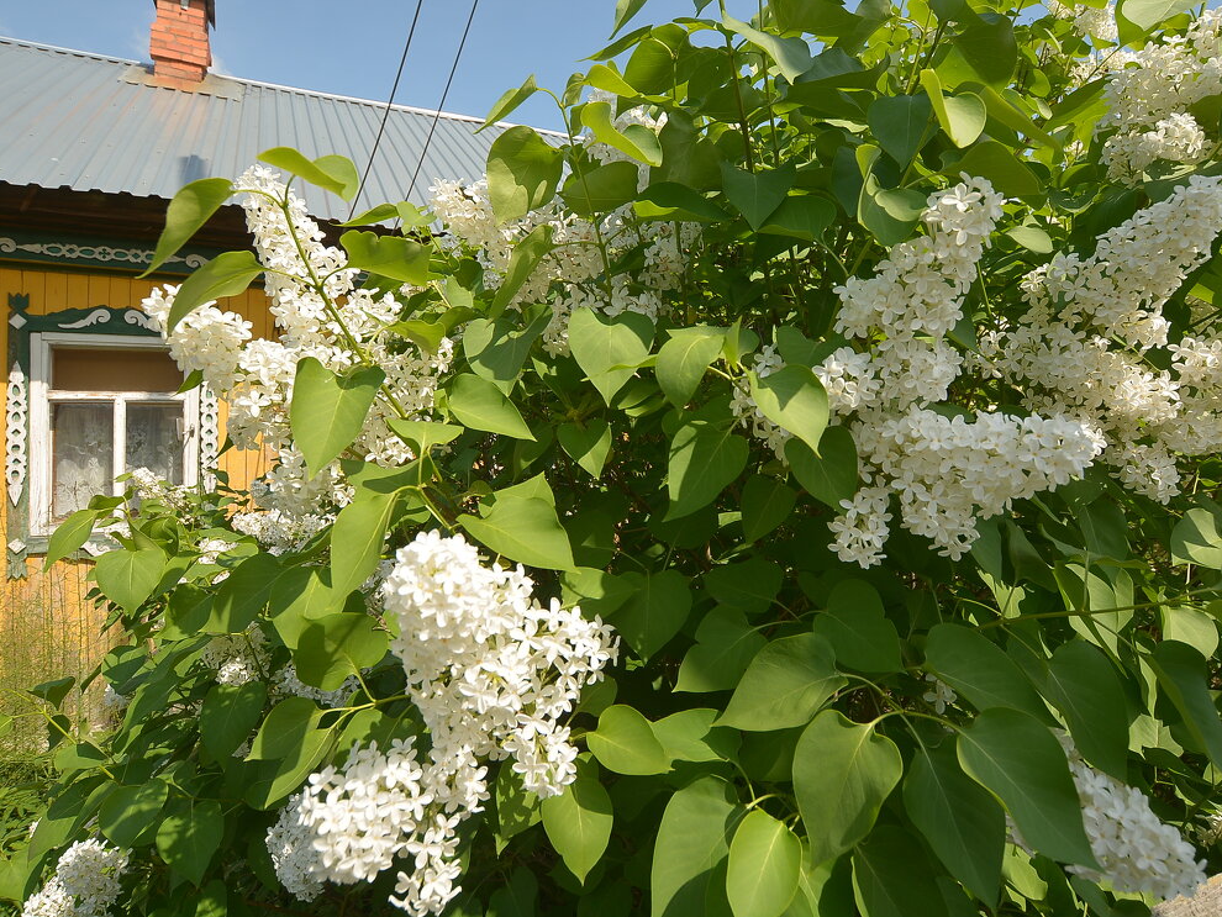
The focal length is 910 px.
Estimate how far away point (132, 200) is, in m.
4.15
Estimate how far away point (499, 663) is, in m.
1.33
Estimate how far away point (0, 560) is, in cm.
421.9
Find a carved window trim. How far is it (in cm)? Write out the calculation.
Pixel: (33, 404)
Edge pixels: (10, 575), (114, 309)
Size in the image = √((114 − 10)² + (575 − 309)²) = 286 px
Real size ≈ 135.3 cm
Depth = focal length × real size ÷ size in the image = 910 × 135.3 ÷ 286 = 430.5 cm
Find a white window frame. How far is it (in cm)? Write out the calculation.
Pixel: (120, 417)
Edge pixels: (29, 468), (166, 351)
Size in the image = √((166 − 29)² + (468 − 351)²) = 180 px
Real size ≈ 85.4 cm
Depth = focal length × real size ÷ size in the image = 910 × 85.4 ÷ 180 = 431.7 cm
